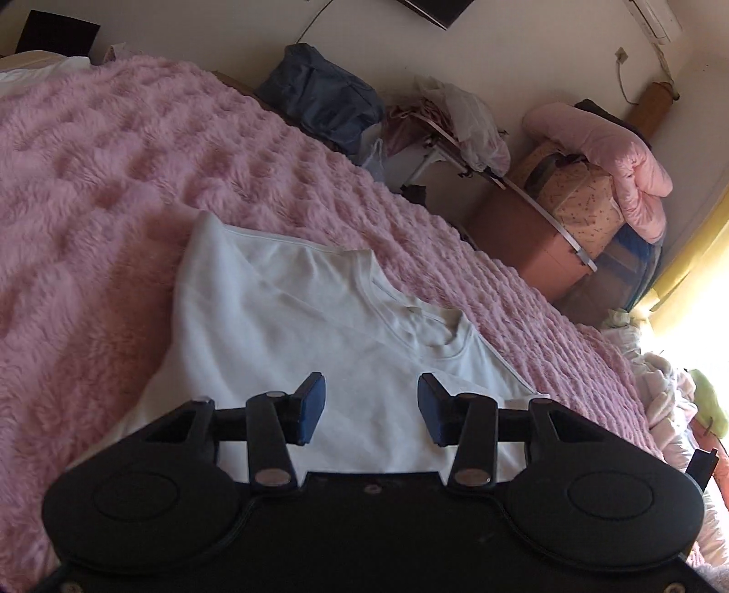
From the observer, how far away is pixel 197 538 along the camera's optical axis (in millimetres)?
39

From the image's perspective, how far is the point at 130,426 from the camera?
130mm

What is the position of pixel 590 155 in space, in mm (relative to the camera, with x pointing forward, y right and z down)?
(1116, 898, -596)

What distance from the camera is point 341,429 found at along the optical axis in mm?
219

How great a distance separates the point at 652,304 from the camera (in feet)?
3.964

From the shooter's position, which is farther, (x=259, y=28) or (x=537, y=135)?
(x=537, y=135)

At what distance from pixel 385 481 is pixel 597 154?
150.0 cm

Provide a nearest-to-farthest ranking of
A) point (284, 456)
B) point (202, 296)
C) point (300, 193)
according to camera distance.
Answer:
point (284, 456), point (202, 296), point (300, 193)

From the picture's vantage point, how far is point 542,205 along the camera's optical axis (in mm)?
1286

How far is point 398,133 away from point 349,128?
0.963 feet

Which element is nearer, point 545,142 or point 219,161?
point 219,161

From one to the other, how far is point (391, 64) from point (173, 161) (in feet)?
4.613

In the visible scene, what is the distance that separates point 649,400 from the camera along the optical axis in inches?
38.14

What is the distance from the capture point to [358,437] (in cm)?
22.3

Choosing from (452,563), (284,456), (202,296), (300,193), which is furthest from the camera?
(300,193)

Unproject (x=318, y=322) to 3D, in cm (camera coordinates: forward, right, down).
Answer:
(27.6, -4.7, 2.0)

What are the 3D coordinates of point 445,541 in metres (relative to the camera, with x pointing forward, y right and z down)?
(0.044, 0.012, 0.040)

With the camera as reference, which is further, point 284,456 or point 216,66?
point 216,66

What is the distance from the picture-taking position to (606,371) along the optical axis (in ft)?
3.152

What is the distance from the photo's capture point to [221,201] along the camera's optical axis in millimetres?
304

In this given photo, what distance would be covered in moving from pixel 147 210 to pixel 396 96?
4.775ft

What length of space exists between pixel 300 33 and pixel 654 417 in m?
2.176

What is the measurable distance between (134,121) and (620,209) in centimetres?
160.8
